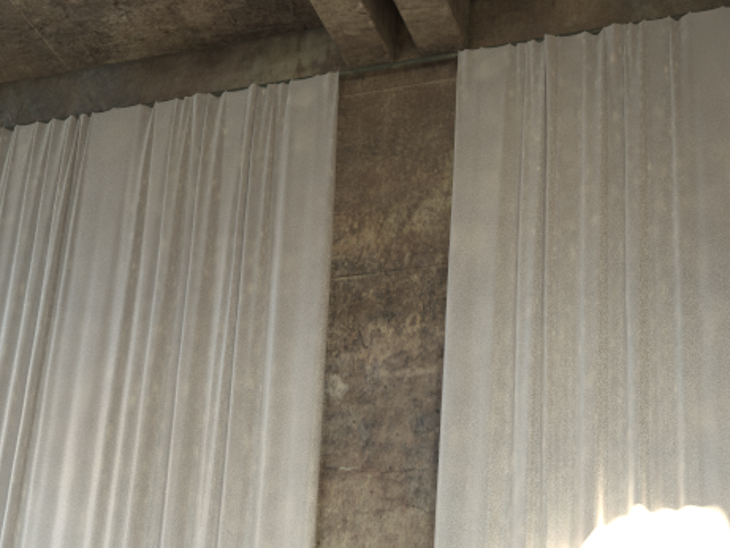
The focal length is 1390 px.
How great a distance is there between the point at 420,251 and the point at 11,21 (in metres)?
4.62

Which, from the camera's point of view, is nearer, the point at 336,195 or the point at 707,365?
the point at 707,365

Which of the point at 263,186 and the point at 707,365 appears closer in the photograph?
the point at 707,365

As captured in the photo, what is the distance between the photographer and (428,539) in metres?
10.1

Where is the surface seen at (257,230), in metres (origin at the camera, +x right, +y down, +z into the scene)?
(-0.90, -0.36, 11.85)

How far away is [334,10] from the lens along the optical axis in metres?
11.9

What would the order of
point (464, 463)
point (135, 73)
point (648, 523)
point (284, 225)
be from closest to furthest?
point (648, 523), point (464, 463), point (284, 225), point (135, 73)

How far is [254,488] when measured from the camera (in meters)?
10.8

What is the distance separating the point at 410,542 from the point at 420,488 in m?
0.43

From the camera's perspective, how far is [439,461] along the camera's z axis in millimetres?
10258

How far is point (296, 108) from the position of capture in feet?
40.6

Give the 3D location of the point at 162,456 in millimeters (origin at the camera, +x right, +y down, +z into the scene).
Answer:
(-1618, 1467, 11132)

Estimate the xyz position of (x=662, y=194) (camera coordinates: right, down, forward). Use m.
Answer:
(2.29, -0.61, 10.71)

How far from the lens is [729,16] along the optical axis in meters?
11.3

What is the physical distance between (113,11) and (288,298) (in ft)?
11.3

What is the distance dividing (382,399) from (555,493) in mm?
1712

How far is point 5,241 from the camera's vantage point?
42.0 ft

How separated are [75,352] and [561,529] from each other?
4583 millimetres

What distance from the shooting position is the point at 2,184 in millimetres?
13160

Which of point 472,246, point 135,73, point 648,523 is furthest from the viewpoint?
point 135,73

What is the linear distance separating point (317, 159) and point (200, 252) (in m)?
1.27

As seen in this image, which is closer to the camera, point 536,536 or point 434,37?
point 536,536

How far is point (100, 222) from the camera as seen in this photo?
1252 centimetres
